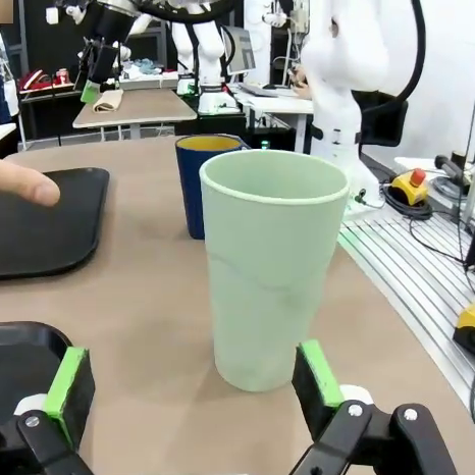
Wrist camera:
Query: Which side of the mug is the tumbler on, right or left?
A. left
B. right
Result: B. right
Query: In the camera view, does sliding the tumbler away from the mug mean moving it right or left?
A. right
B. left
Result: A. right
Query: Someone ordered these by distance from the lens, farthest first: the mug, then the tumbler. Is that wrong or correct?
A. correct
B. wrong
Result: A. correct
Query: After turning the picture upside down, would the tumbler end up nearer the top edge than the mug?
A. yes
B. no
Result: A. yes
